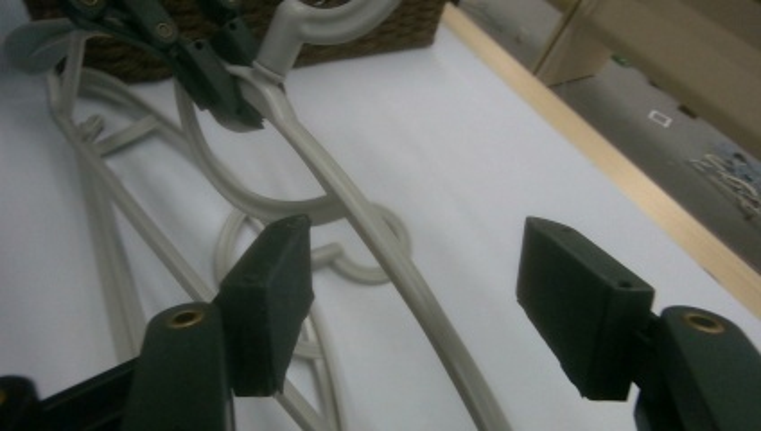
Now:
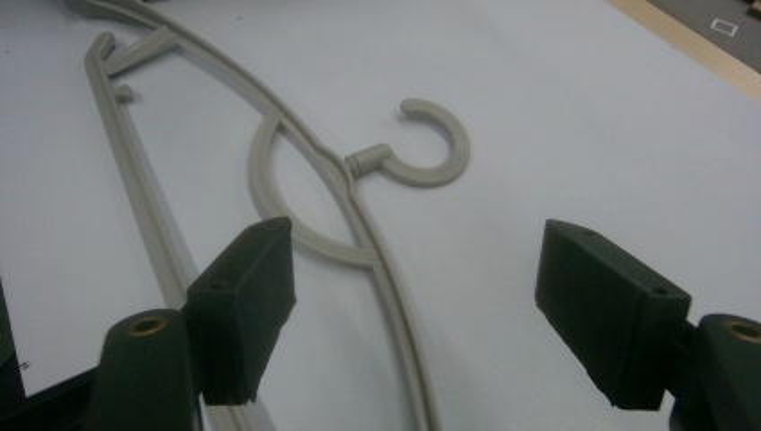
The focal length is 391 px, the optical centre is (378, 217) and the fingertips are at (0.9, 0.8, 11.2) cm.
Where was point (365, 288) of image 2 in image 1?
[306, 378]
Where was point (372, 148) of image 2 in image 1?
[326, 246]
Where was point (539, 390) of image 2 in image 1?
out of view
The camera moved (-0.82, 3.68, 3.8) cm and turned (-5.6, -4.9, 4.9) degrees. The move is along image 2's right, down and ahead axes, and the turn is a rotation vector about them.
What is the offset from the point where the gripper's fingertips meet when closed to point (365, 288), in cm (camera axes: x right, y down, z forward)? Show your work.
Same point in image 1: (306, 378)
Lens distortion: small
Without the rotation = (306, 378) rotated by (5.6, 4.9, -4.9) degrees = (354, 337)
Parallax in y = 337 − 288 = 49 px
Pixels from centre = 337 − 217 = 120 px
Depth = (focal length × move down − pixels from centre × move ahead) / parallax = (391 × 3.68 − 120 × 3.8) / 49 = (1438.88 − 456) / 49 = 982.88 / 49 = 20.1 cm
Right of the camera = (x − centre x) × depth / focal length = (365 − 378) × 20.1 / 391 = -0.7 cm
Down from the camera = (y − centre y) × depth / focal length = (288 − 217) × 20.1 / 391 = 3.6 cm
Offset = (right, down, depth) − fingertips = (-0.7, 3.6, 20.1) − (0.9, 0.8, 11.2) = (-1.6, 2.8, 8.9) cm
Between the fingers? no
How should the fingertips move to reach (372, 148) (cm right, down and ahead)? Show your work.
Same point in image 1: (326, 246)
Lens distortion: small
Without the rotation = (326, 246) rotated by (5.6, 4.9, -4.9) degrees = (361, 211)
Parallax in y = 211 − 148 = 63 px
Pixels from centre = 211 − 217 = -6 px
Depth = (focal length × move down − pixels from centre × move ahead) / parallax = (391 × 3.68 − (-6) × 3.8) / 63 = (1438.88 − (-22.8)) / 63 = 1461.68 / 63 = 23.2 cm
Right of the camera = (x − centre x) × depth / focal length = (372 − 378) × 23.2 / 391 = -0.4 cm
Down from the camera = (y − centre y) × depth / focal length = (148 − 217) × 23.2 / 391 = -4.1 cm
Offset = (right, down, depth) − fingertips = (-0.4, -4.1, 23.2) − (0.9, 0.8, 11.2) = (-1.3, -4.9, 12.0) cm
Between the fingers? no
